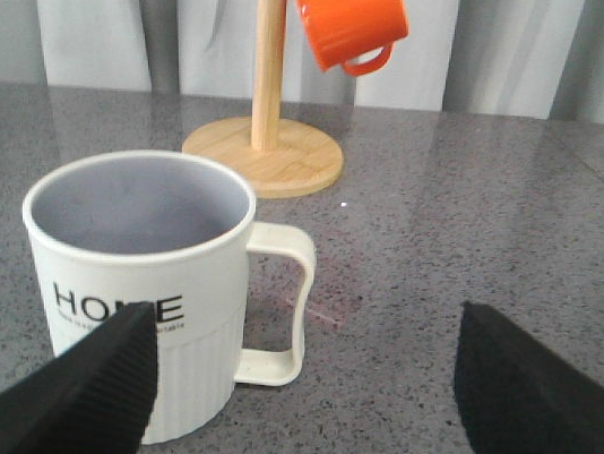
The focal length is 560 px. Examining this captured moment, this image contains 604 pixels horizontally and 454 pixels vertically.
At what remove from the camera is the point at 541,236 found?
1.320 feet

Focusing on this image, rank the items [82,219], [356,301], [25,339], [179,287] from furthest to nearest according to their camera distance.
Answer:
[356,301] > [25,339] > [82,219] > [179,287]

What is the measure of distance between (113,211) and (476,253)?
9.38 inches

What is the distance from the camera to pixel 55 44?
559 millimetres

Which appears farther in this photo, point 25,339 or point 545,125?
point 545,125

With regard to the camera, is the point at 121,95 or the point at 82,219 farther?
the point at 121,95

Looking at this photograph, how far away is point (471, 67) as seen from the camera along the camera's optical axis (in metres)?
0.59

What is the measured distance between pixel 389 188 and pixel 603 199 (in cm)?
17.9

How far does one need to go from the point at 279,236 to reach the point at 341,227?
17.3 centimetres

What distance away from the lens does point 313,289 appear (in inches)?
12.91

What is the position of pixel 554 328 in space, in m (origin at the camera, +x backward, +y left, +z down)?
(-0.317, -0.142, 0.057)

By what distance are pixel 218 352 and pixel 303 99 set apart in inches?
16.54

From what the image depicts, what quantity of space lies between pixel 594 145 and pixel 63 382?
58.7 centimetres

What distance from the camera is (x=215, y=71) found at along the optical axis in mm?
575

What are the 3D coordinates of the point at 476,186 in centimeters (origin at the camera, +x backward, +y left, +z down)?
(-46.0, -14.5, -3.4)

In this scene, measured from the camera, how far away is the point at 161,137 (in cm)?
48.9

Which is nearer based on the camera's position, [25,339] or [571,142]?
[25,339]

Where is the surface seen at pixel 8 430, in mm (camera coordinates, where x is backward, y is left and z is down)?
(-69, 35, 24)

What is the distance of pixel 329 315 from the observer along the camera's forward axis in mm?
310

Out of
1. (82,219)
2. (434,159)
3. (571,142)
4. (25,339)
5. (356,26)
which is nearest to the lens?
(82,219)

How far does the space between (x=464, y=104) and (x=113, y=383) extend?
58.3 centimetres

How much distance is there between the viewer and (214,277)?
19.8 centimetres

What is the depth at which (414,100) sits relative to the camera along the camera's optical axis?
594mm
